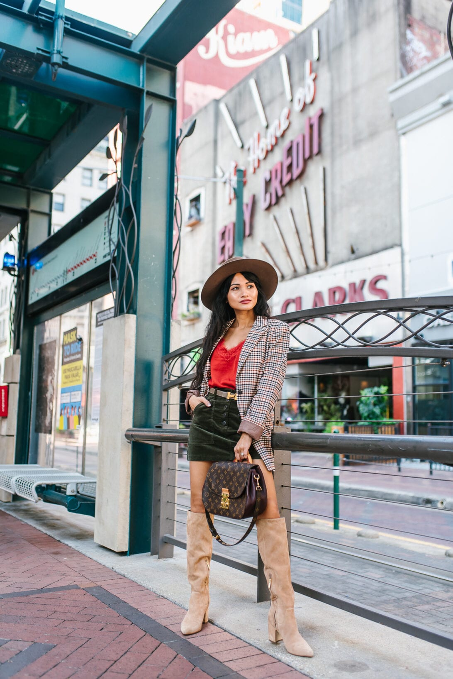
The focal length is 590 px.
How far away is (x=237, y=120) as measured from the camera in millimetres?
26391

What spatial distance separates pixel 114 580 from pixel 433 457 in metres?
2.75

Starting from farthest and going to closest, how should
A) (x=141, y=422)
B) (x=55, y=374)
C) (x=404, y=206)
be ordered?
1. (x=404, y=206)
2. (x=55, y=374)
3. (x=141, y=422)

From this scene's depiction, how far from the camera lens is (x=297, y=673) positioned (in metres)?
2.72

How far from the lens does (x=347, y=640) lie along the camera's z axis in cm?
314

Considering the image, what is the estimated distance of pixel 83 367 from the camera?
7.44 metres

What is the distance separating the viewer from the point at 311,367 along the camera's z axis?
22719 mm

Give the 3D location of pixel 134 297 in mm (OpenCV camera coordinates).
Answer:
(-849, -389, 5488)

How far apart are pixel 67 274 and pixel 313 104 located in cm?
1727

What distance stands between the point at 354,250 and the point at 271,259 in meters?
4.69

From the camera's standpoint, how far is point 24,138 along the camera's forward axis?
817 centimetres

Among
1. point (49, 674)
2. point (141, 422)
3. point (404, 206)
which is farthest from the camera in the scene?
point (404, 206)

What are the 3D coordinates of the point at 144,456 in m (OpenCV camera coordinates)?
(-0.73, 1.04, 5.27)

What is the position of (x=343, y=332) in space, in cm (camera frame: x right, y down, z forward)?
(404, -24, 2058)

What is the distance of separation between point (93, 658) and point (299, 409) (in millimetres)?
19675

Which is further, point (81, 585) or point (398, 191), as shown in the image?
point (398, 191)

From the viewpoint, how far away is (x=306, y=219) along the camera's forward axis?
71.5ft

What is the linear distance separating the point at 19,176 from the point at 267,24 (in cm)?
3471

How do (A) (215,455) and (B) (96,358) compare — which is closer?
(A) (215,455)

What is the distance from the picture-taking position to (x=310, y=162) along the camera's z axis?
21.8 metres

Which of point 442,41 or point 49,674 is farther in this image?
point 442,41

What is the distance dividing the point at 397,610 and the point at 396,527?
3429mm

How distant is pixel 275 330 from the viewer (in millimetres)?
3271
